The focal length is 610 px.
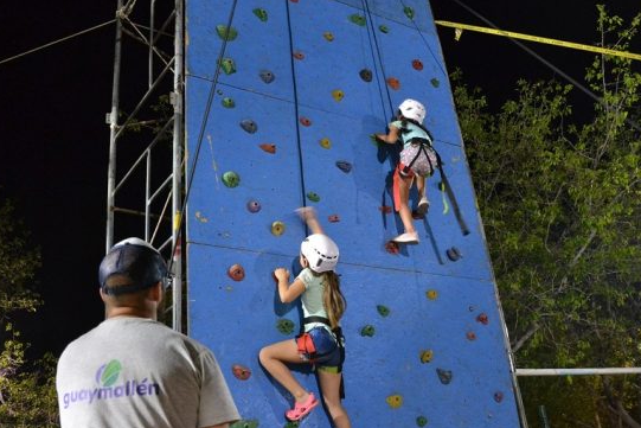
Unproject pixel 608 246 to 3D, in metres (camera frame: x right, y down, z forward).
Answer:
(6.06, 0.67, 12.69)

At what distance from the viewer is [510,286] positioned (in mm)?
12134

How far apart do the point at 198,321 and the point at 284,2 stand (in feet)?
10.4

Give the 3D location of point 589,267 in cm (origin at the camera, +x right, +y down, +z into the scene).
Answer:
(547, 108, 1227)

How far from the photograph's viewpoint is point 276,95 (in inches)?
202

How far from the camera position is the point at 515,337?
500 inches

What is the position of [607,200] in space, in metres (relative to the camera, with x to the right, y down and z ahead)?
(6.30, -0.29, 13.29)

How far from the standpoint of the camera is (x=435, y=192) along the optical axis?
575 cm

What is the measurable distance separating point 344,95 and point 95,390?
4.27m

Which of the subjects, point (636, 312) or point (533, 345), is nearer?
point (533, 345)

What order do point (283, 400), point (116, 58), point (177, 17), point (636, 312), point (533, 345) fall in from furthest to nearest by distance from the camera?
point (636, 312)
point (533, 345)
point (116, 58)
point (177, 17)
point (283, 400)

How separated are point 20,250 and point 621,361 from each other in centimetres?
1582

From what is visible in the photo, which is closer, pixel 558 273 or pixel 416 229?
pixel 416 229

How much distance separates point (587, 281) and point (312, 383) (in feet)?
34.0

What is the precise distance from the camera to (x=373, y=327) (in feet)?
15.3

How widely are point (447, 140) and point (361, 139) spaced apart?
1.15m

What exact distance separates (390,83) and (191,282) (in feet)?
10.0

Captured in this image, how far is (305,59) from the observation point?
18.1 ft

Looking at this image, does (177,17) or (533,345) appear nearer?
(177,17)

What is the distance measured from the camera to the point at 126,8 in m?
6.79

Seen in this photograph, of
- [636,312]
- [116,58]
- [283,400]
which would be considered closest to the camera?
[283,400]

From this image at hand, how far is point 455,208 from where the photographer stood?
5.71m

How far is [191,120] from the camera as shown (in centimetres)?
451
